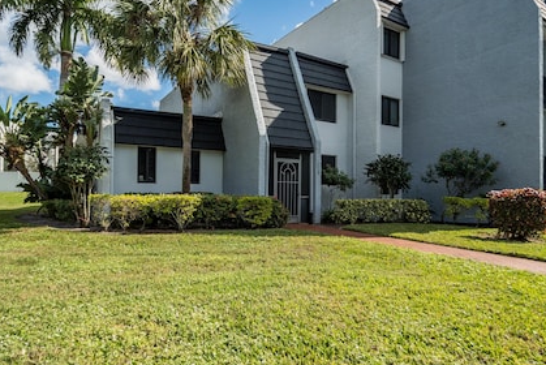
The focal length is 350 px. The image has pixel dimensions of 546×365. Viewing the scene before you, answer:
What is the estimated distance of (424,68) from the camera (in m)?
16.1

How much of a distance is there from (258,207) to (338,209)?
3426mm

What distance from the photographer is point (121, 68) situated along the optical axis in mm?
12999

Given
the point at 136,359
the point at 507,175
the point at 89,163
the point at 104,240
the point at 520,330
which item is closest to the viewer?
the point at 136,359

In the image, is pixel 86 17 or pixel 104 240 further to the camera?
pixel 86 17

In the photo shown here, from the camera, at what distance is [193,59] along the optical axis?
11.5 metres

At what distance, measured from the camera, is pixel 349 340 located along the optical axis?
3.57 meters

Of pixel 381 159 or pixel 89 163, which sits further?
pixel 381 159

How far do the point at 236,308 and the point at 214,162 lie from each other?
1122 cm

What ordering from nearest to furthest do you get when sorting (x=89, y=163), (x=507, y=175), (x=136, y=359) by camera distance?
1. (x=136, y=359)
2. (x=89, y=163)
3. (x=507, y=175)

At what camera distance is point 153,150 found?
45.6 ft

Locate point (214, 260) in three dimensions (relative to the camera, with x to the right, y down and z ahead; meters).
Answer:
(-1.18, 1.56, 7.03)

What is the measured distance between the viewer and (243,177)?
1360 centimetres

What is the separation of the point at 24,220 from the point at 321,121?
12.0m

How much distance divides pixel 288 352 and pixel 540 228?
9.63 m

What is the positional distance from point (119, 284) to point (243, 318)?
94.2 inches

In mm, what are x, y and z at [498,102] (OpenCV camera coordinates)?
(8788, -3115, 13552)

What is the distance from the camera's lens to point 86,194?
11.4 m

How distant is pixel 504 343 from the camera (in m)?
3.56

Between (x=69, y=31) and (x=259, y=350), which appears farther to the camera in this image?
(x=69, y=31)

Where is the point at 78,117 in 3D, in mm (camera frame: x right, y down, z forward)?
(-6703, -2218, 12181)

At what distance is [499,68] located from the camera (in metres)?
13.5

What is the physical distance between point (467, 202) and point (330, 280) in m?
10.0
